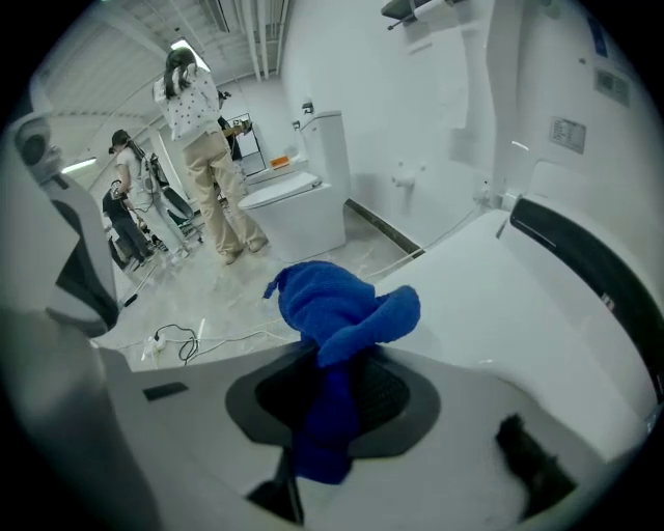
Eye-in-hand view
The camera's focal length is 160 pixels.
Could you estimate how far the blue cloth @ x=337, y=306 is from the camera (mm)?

Its depth is about 98 mm.

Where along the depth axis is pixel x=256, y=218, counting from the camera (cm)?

About 74.3 cm.

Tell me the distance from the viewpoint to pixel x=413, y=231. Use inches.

29.0 in, roughly.

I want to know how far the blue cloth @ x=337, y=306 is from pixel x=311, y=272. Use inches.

1.2 in or so.

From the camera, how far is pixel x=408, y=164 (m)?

0.588 m.

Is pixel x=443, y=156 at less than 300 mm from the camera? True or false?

False.

